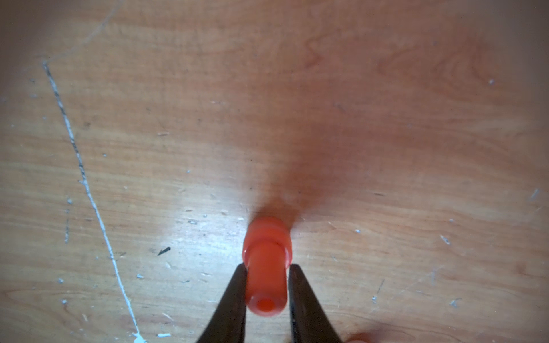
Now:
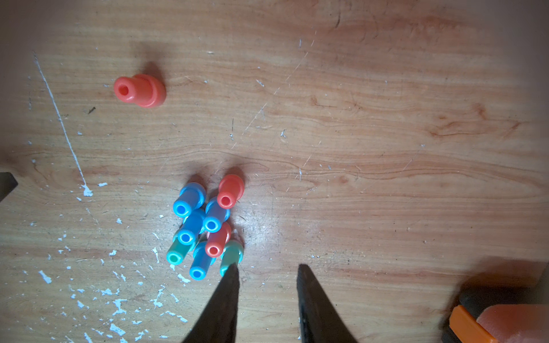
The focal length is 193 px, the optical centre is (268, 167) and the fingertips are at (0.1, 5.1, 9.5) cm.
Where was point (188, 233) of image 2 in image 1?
out of view
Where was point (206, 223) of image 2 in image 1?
out of view
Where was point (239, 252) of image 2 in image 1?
out of view
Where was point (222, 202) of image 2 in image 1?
out of view
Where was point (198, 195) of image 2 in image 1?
out of view
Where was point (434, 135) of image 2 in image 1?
out of view
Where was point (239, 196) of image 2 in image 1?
out of view
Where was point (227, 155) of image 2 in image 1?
[359, 319]
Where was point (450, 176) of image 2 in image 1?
out of view
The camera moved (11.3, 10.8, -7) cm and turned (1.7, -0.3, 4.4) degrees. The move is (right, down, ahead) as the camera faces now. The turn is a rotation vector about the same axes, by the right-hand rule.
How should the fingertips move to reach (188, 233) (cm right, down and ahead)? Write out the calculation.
Same point in image 1: out of view, so can't triangulate
Estimated depth ~ 18.3 cm
Right of the camera ~ -7.6 cm
Down from the camera ~ 5.9 cm
From the fingertips = (right, down, depth) - fingertips = (-7.6, 5.9, 18.3) - (0.1, 5.1, 9.5) = (-7.7, 0.8, 8.8) cm
Would the fingertips close on that exact spot? no
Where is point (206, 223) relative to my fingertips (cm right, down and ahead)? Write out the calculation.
Same point in image 1: out of view, so can't triangulate
Estimated depth ~ 18.0 cm
Right of the camera ~ -5.9 cm
Down from the camera ~ 4.9 cm
From the fingertips = (right, down, depth) - fingertips = (-5.9, 4.9, 18.0) - (0.1, 5.1, 9.5) = (-6.0, -0.2, 8.5) cm
Would the fingertips close on that exact spot? no
